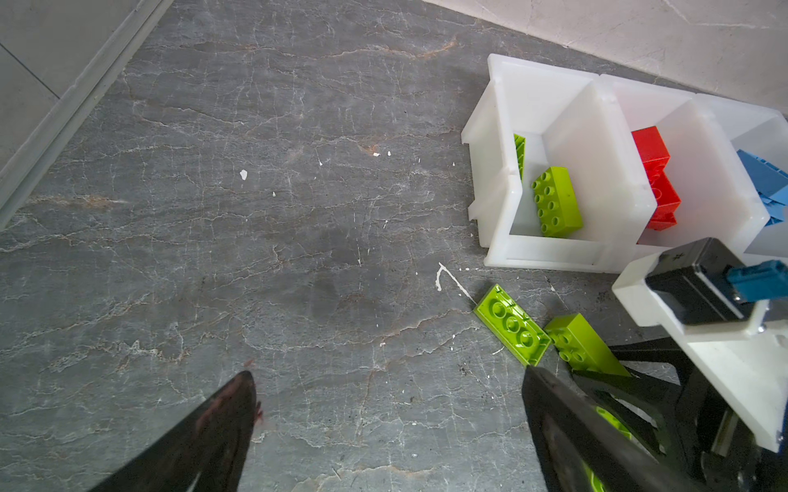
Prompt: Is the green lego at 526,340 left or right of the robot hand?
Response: Right

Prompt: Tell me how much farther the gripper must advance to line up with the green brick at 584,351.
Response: About 97 mm

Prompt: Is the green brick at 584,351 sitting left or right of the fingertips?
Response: Right

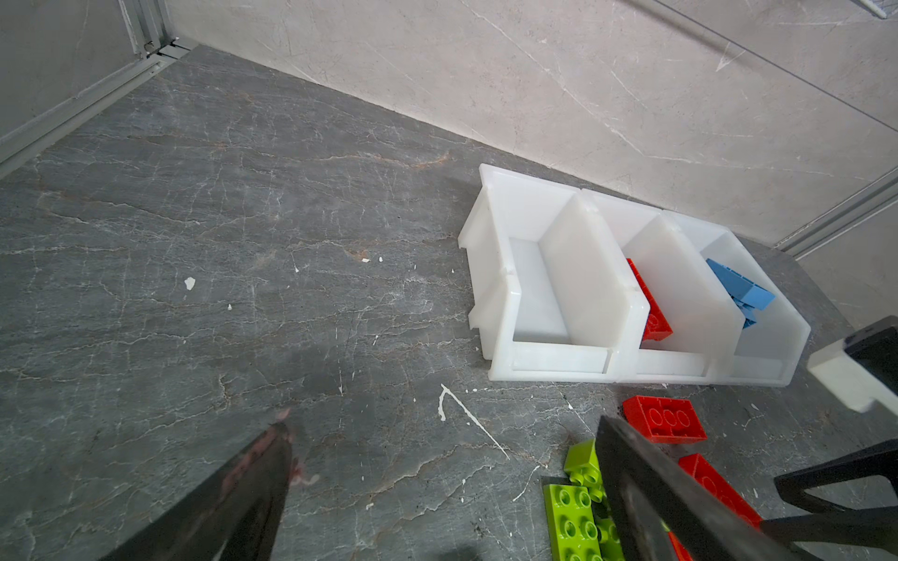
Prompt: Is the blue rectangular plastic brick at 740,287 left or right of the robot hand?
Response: Right

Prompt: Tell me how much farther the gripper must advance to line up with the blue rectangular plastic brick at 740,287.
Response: About 225 mm

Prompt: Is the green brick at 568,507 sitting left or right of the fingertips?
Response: Right

